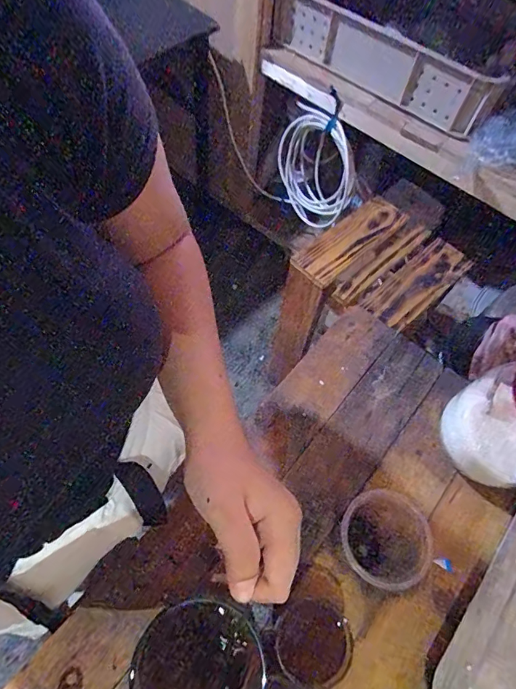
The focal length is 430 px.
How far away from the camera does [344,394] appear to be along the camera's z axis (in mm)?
624

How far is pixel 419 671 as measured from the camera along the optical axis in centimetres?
47.1

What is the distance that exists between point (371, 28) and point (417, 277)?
0.511 metres

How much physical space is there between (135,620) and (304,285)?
0.668 m

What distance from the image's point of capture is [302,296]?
0.952 m

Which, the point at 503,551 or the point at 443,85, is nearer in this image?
the point at 503,551

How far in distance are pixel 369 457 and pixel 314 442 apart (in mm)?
76

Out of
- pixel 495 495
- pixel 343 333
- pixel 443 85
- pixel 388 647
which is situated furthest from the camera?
pixel 443 85

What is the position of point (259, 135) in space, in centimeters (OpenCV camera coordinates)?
(0.5, -61.3, 126.2)

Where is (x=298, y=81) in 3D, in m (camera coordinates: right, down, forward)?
(0.100, -0.654, 1.070)

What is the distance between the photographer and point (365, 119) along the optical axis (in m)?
1.035

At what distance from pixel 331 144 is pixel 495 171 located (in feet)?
1.303

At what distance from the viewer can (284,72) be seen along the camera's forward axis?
3.548ft

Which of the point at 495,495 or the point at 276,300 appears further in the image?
the point at 276,300

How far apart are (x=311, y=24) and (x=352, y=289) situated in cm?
63.2

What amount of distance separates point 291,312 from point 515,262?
2.172ft

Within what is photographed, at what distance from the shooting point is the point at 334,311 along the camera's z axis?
36.22 inches

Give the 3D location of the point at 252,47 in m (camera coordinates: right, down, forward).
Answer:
(-0.013, -0.751, 1.088)

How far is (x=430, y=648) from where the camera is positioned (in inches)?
19.01

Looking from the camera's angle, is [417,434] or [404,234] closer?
[417,434]

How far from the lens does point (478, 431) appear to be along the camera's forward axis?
1.702 ft

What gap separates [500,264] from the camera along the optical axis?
121.2 cm

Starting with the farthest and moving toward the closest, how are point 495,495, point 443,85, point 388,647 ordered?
point 443,85, point 495,495, point 388,647
